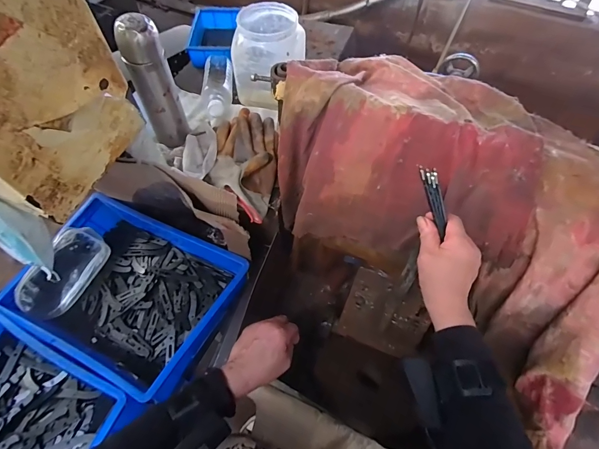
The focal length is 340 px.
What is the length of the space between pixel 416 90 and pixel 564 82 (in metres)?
2.08

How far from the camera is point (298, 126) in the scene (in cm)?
51.3

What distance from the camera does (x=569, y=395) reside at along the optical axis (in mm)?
480

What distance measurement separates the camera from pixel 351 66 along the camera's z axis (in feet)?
1.93

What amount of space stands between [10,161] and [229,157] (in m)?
0.33

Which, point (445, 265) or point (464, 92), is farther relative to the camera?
point (464, 92)

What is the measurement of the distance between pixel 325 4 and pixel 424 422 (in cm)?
247.0

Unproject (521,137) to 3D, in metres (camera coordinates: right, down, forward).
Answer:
(0.288, -0.114, 0.436)

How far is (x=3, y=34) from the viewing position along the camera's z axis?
0.994ft

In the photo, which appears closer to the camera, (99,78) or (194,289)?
(99,78)

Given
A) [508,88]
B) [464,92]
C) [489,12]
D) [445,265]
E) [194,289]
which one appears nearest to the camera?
[445,265]

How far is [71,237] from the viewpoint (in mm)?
720

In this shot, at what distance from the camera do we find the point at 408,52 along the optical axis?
2091mm

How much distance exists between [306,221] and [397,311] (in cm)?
24.2

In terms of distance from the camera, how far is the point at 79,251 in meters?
0.73

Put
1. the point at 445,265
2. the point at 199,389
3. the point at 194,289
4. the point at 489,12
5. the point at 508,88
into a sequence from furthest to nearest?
the point at 508,88
the point at 489,12
the point at 194,289
the point at 199,389
the point at 445,265

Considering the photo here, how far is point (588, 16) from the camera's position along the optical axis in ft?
5.66

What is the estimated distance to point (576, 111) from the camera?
200.0 cm

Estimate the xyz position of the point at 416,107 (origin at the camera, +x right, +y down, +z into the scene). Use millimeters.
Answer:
(167, -168, 475)

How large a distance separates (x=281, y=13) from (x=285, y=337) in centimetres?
62.4

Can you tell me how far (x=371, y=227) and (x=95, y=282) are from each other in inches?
25.36

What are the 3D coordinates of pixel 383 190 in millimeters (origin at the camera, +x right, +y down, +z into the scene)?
(122, -51, 488)

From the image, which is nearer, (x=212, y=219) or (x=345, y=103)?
(x=345, y=103)
